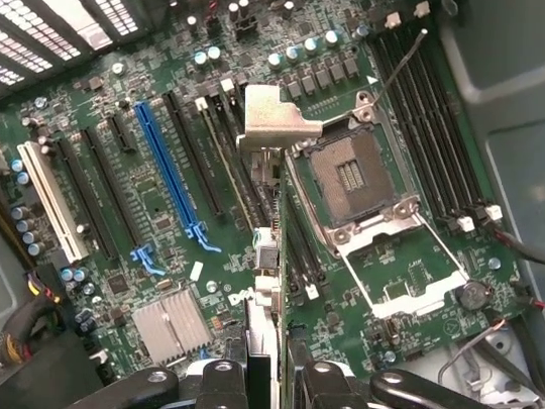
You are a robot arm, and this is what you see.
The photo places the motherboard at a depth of 0.279 meters.
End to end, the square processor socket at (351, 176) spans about 0.067 meters.
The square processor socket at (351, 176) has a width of 0.047 meters.
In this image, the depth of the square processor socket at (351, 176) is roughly 0.278 meters.
